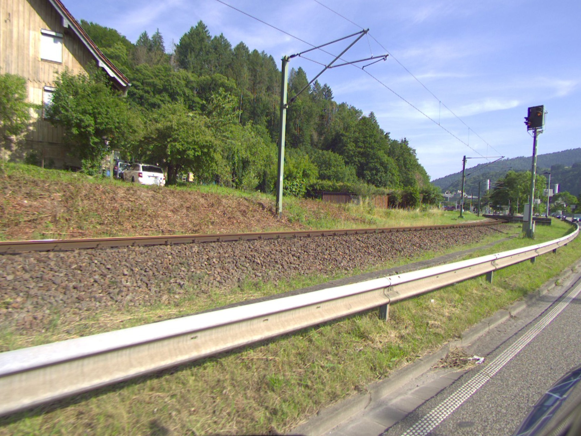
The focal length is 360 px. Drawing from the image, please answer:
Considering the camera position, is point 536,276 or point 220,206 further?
point 220,206

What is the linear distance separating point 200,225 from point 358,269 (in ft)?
22.6

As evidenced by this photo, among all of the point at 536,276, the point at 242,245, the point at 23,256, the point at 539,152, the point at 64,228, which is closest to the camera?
the point at 23,256

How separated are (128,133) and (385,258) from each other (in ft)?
44.9

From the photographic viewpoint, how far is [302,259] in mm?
7645

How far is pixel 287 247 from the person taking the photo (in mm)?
7915

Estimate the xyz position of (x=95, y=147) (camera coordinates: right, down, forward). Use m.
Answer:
(-8.97, -3.10, 15.98)

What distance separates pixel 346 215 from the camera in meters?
20.9

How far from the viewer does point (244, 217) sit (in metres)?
15.0

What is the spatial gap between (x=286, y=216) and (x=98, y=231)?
8.72 meters

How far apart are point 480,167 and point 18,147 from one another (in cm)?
4459

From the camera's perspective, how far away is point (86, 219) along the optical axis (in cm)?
1046

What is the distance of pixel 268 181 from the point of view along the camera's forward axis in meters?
25.5

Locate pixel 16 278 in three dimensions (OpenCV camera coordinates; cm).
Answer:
(-332, 70, 417)

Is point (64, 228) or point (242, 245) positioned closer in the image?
point (242, 245)

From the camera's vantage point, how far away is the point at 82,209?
1071cm

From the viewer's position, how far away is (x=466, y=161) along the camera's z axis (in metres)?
44.5

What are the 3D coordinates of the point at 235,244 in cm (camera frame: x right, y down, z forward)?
(-111, 51, 714)

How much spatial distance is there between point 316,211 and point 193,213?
853cm

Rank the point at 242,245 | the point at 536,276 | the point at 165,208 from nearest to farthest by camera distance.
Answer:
the point at 242,245 < the point at 536,276 < the point at 165,208

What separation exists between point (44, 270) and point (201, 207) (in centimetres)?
999

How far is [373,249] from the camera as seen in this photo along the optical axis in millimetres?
9924

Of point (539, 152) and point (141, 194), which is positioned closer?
point (141, 194)
